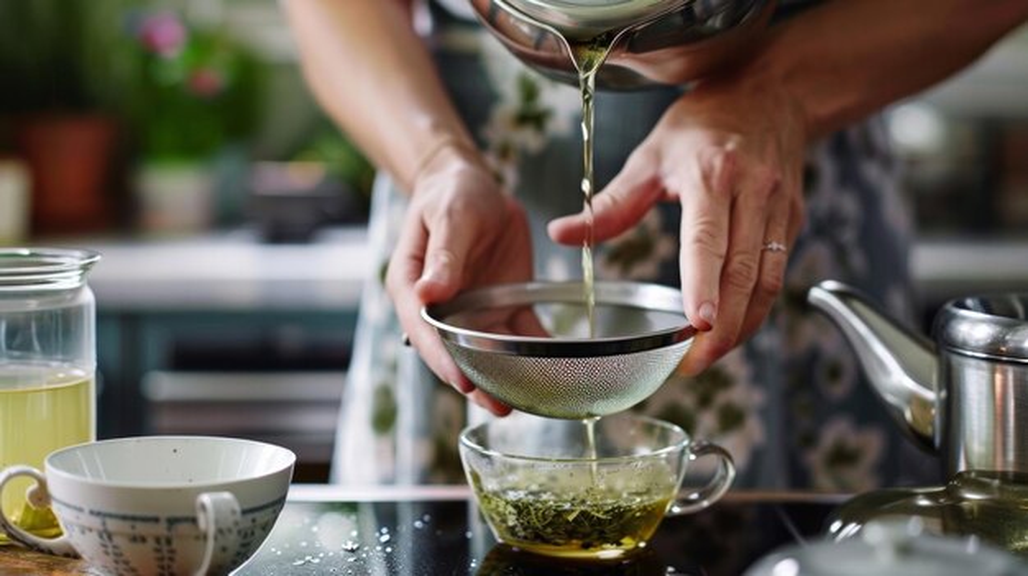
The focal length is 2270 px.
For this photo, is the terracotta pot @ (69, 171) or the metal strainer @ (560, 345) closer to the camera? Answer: the metal strainer
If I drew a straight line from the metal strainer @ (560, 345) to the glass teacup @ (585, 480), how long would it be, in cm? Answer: approx. 8 cm
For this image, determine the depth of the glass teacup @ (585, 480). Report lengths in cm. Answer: approx. 124 cm
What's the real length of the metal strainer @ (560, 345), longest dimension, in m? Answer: approx. 0.14 m
